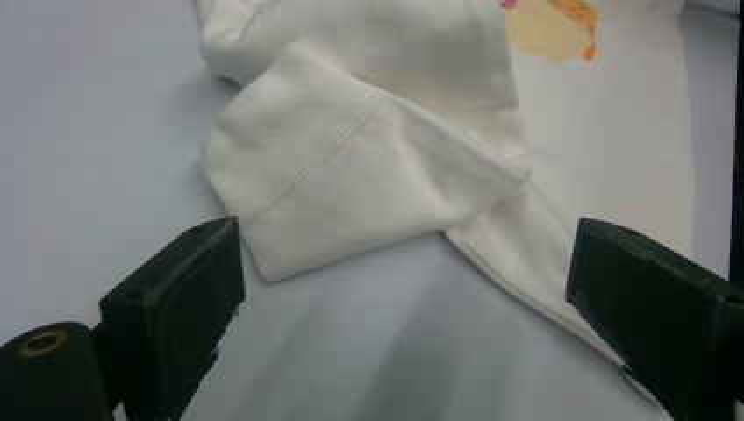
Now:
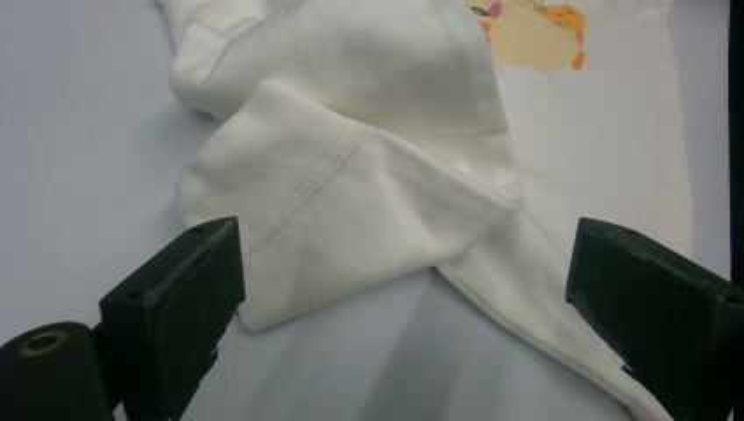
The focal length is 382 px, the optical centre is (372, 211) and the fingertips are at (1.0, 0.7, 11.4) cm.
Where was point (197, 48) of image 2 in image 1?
[227, 14]
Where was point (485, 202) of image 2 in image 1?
[494, 169]
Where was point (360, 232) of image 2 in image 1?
[375, 191]
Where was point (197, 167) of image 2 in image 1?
[223, 123]
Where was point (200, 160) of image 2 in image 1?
[227, 116]
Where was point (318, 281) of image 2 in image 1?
[333, 235]
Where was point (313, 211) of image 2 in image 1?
[331, 169]
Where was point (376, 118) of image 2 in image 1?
[394, 86]
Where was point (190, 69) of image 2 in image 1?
[219, 34]
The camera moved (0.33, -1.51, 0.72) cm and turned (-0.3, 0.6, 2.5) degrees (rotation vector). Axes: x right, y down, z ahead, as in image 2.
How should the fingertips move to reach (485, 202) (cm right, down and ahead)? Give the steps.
Match in image 1: (494, 169)
Lens distortion: small
Corrected for the turn = (494, 169) rotated by (0.3, -0.6, -2.5) degrees = (488, 162)
Shift in y = 162 − 202 = -40 px
Pixels from centre = 162 − 211 = -49 px
Depth = (focal length × move down − pixels from centre × move ahead) / shift = (382 × (-1.51) − (-49) × 0.72) / (-40) = (-576.82 − (-35.28)) / (-40) = -541.54 / (-40) = 13.5 cm
Right of the camera = (x − centre x) × depth / focal length = (485 − 372) × 13.5 / 382 = 4.0 cm
Down from the camera = (y − centre y) × depth / focal length = (202 − 211) × 13.5 / 382 = -0.3 cm
From the fingertips = (right, down, depth) − fingertips = (4.0, -0.3, 13.5) − (1.0, 0.7, 11.4) = (3.0, -1.0, 2.1) cm
Between the fingers? no
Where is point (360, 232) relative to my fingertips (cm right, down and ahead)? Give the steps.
Match in image 1: (375, 191)
Lens distortion: small
Corrected for the turn = (375, 191) rotated by (0.3, -0.6, -2.5) degrees = (370, 189)
Shift in y = 189 − 232 = -43 px
Pixels from centre = 189 − 211 = -22 px
Depth = (focal length × move down − pixels from centre × move ahead) / shift = (382 × (-1.51) − (-22) × 0.72) / (-43) = (-576.82 − (-15.84)) / (-43) = -560.98 / (-43) = 13.0 cm
Right of the camera = (x − centre x) × depth / focal length = (360 − 372) × 13.0 / 382 = -0.4 cm
Down from the camera = (y − centre y) × depth / focal length = (232 − 211) × 13.0 / 382 = 0.7 cm
From the fingertips = (right, down, depth) − fingertips = (-0.4, 0.7, 13.0) − (1.0, 0.7, 11.4) = (-1.4, 0.0, 1.6) cm
Between the fingers? no
